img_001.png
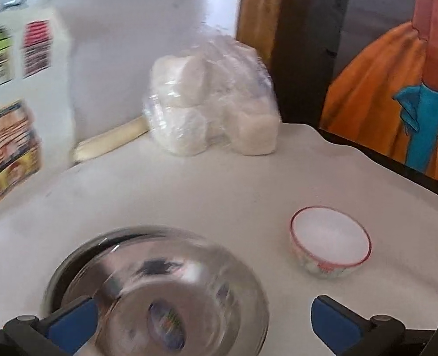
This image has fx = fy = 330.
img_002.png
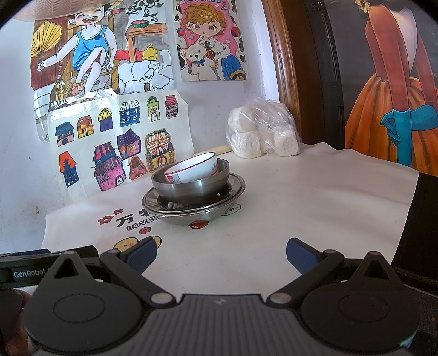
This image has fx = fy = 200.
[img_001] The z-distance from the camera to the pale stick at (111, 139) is 0.448 meters.
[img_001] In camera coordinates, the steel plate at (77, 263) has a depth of 0.257 meters.
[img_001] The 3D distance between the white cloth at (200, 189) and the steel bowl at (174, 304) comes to 0.183 meters.
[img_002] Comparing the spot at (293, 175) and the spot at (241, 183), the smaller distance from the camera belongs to the spot at (241, 183).
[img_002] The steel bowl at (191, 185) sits 0.280 meters from the camera.
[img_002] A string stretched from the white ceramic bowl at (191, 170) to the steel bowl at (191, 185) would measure 0.022 meters.
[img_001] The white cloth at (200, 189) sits 0.418 meters from the camera.
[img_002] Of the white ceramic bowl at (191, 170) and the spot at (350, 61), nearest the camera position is the white ceramic bowl at (191, 170).
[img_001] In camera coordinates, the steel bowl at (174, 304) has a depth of 0.260 meters.
